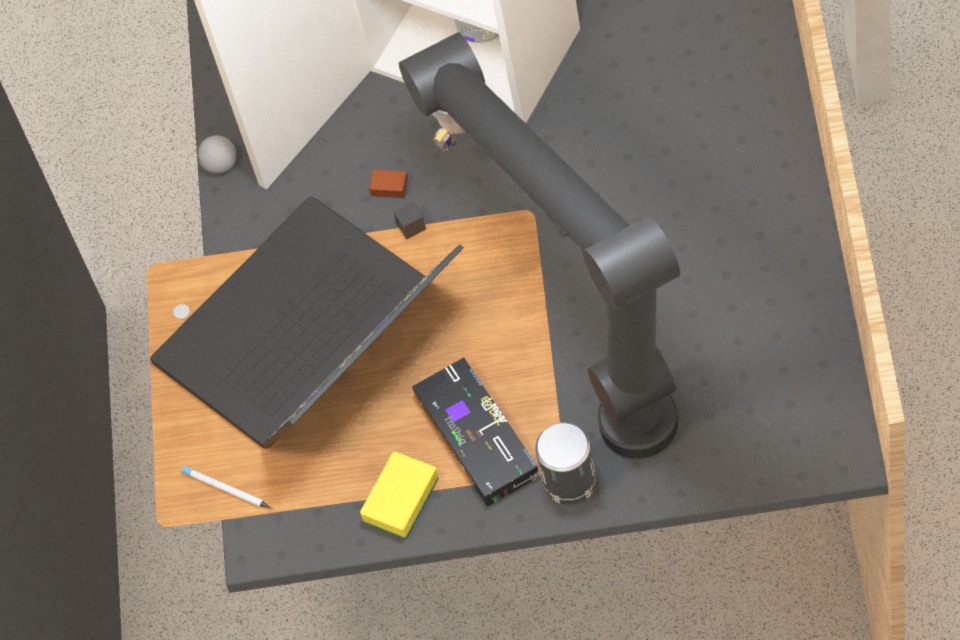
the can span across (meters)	0.07
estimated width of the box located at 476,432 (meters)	0.09
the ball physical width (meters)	0.05
